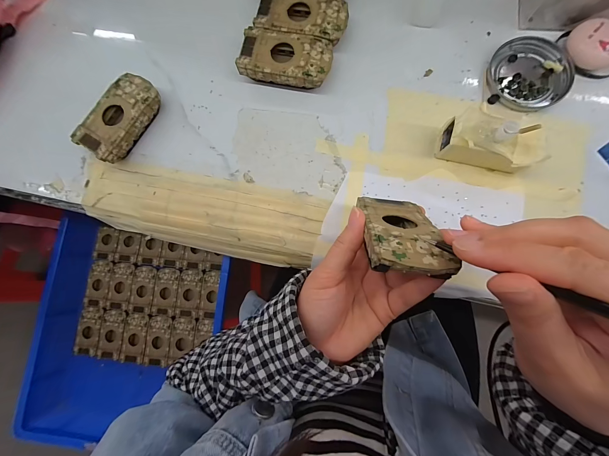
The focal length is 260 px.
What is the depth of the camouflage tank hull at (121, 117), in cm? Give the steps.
Endpoints: (149, 81), (93, 153)
Real size ~ 10.2 cm
Size in the image = sqrt((149 - 93)**2 + (153 - 81)**2) = 91 px
Depth = focal length * real size / size in the image = 260 * 10.2 / 91 = 29.1 cm
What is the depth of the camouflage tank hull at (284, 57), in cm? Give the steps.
Endpoints: (240, 51), (331, 65)
Real size ~ 10.0 cm
Size in the image = sqrt((331 - 240)**2 + (65 - 51)**2) = 92 px
Depth = focal length * real size / size in the image = 260 * 10.0 / 92 = 28.3 cm
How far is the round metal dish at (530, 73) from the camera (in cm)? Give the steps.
Endpoints: (485, 73), (575, 73)
Real size ~ 9.3 cm
Size in the image = 575 - 485 = 90 px
Depth = focal length * real size / size in the image = 260 * 9.3 / 90 = 26.9 cm
